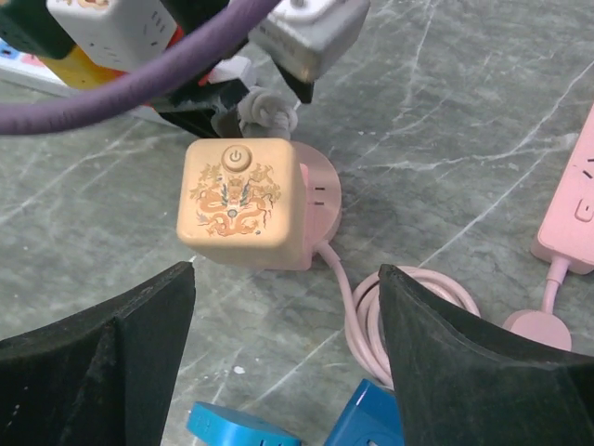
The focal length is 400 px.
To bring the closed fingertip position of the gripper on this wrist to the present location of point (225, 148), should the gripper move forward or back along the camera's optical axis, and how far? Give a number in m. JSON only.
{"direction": "forward", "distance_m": 0.050}

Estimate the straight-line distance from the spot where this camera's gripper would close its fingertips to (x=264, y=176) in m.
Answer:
0.06

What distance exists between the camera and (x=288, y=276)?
1.070 ft

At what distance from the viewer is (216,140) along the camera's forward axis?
202mm

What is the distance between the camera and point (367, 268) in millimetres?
320

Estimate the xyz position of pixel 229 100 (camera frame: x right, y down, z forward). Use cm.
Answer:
(-3.6, -6.4, 21.2)

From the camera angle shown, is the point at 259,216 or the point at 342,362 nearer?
the point at 259,216

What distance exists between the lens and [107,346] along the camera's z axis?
0.08 meters

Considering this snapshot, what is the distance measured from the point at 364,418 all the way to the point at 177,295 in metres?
0.15

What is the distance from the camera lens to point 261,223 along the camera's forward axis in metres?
0.19

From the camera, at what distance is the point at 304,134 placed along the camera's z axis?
376 millimetres

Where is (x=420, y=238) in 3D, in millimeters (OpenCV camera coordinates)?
(100, 12, 323)

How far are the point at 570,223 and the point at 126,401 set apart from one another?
30.3 cm

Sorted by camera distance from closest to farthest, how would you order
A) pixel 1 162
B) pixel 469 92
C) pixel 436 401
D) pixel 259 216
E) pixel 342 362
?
pixel 436 401
pixel 259 216
pixel 342 362
pixel 469 92
pixel 1 162

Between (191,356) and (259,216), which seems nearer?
(259,216)

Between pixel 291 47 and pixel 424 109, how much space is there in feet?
0.76

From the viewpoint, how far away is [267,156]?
196 millimetres

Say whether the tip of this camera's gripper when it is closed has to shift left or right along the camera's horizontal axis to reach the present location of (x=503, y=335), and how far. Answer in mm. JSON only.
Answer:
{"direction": "right", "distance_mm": 46}

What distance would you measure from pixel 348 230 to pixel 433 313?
0.24m

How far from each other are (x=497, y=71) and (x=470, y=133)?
75 mm

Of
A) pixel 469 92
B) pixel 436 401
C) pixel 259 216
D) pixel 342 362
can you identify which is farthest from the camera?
pixel 469 92

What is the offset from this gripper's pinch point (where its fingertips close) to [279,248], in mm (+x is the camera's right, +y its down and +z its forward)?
(-4, -6, 39)

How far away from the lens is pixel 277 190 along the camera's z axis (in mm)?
190

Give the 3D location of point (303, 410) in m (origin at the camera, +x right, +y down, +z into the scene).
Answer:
(0.005, 0.134, 0.287)

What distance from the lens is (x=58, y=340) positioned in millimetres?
77

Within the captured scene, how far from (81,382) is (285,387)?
0.791 ft

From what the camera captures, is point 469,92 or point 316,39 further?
point 469,92
